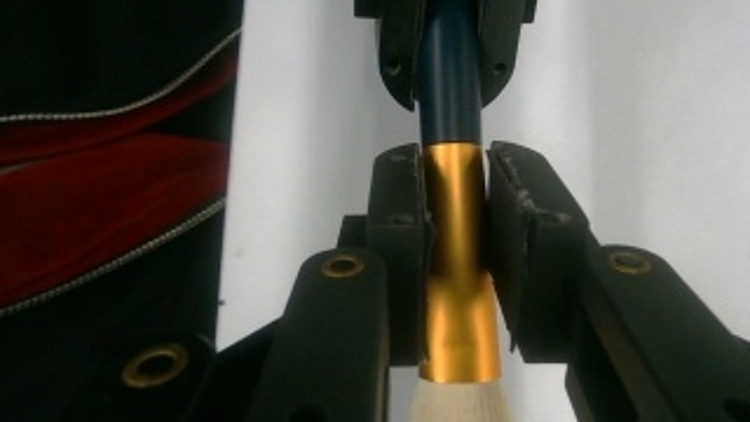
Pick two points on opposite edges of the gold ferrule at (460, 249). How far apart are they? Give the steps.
Real span ~ 4.1 cm
Opposite edges: (460, 144), (460, 380)
Span in pixels = 380 - 144 = 236 px
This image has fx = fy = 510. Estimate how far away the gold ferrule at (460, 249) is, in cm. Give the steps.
Distance from the camera = focal length * real span / span in pixels = 510 * 4.1 / 236 = 8.9 cm
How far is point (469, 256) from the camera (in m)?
0.091
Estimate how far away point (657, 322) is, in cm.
6.2
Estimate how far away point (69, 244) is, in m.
0.182
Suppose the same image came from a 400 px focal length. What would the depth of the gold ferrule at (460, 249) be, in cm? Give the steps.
Distance from the camera = focal length * real span / span in pixels = 400 * 4.1 / 236 = 6.9 cm
